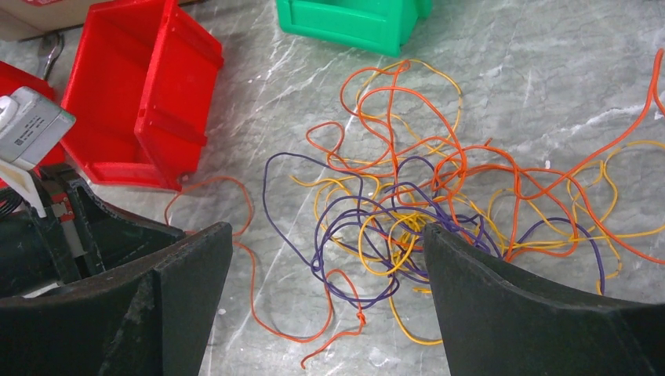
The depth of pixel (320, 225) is 290mm.
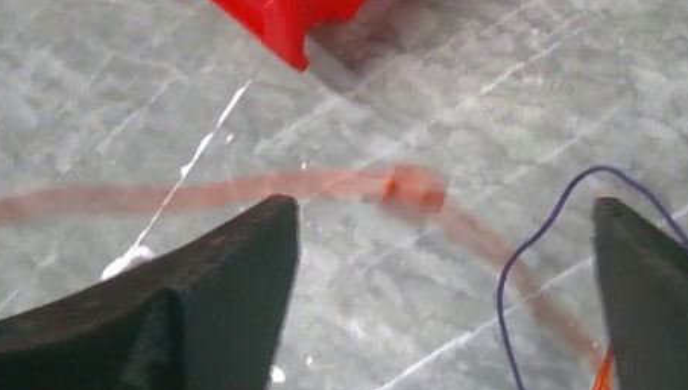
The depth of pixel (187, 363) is 101mm.
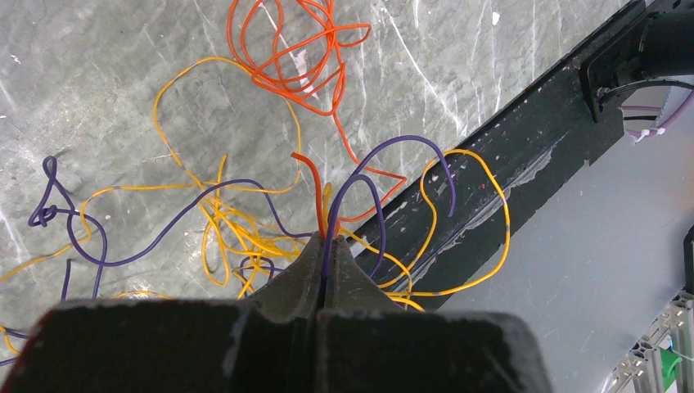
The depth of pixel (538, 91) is 336mm.
